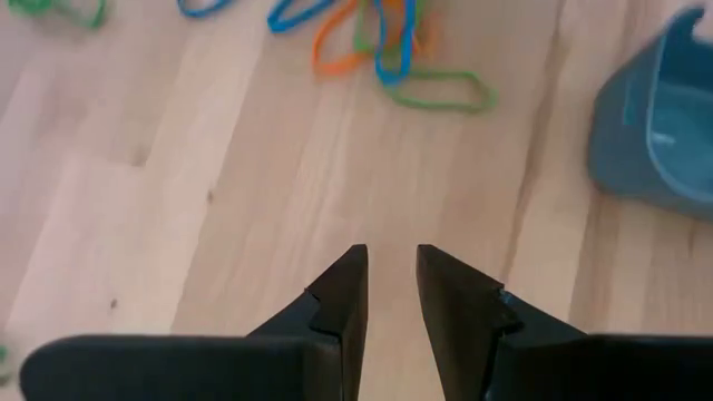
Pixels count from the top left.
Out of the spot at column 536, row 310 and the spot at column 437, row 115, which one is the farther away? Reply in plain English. My answer is the spot at column 437, row 115.
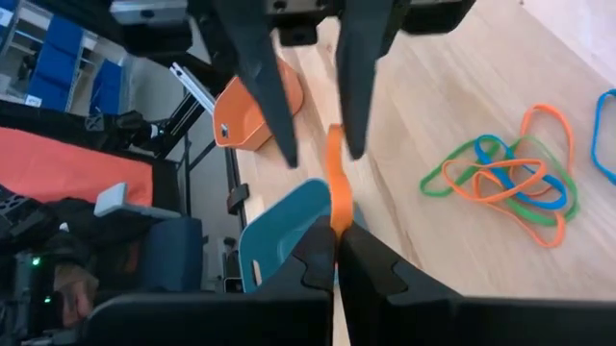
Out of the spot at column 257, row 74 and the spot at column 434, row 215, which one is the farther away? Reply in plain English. My answer is the spot at column 434, row 215.
